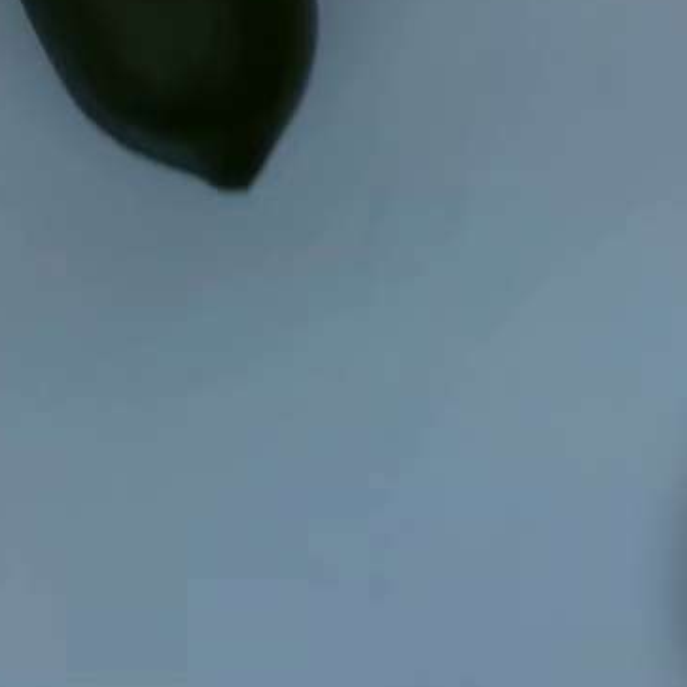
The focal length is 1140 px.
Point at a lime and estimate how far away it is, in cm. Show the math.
Pixel: (158, 23)
Endpoints: (38, 36), (317, 36)
Span in the image = 317 - 38 = 279 px
True span ≈ 5.9 cm
Distance from the camera = focal length × true span / span in the image = 1140 × 5.9 / 279 = 24.1 cm
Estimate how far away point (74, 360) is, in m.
0.28
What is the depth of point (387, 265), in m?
0.29
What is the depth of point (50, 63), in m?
0.25
